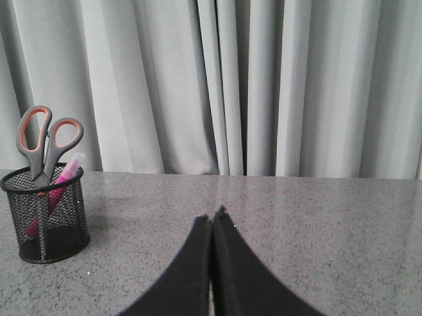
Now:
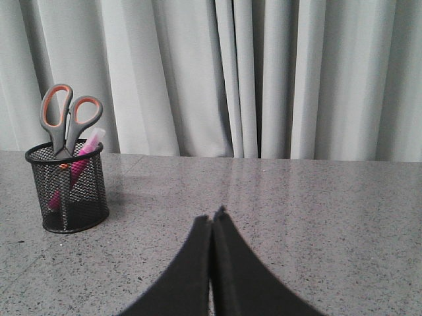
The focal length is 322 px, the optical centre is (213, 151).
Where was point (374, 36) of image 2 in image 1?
[355, 56]
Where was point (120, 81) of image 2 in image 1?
[103, 99]
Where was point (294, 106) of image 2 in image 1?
[279, 124]
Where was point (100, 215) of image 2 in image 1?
[80, 243]
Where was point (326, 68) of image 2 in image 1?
[309, 87]
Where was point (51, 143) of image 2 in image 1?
[28, 168]
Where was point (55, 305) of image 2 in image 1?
out of view
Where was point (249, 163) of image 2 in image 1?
[235, 181]
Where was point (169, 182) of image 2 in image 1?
[153, 203]
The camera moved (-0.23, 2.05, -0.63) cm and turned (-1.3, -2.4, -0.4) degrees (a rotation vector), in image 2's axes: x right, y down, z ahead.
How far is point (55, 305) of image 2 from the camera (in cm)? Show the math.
Match in image 1: out of view, so can't triangulate
Depth by eye ≈ 28.6 cm
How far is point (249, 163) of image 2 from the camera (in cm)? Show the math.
Match in image 1: (235, 181)
Lens distortion: small
Without the rotation = (235, 181) rotated by (1.3, 2.4, 0.4) degrees = (248, 174)
Parallax in y = 174 − 163 = 11 px
Pixels from centre = 174 − 151 = 23 px
Depth = (focal length × move down − pixels from centre × move ahead) / parallax = (322 × 2.05 − 23 × (-0.63)) / 11 = (660.1 − (-14.49)) / 11 = 674.59 / 11 = 61.3 cm
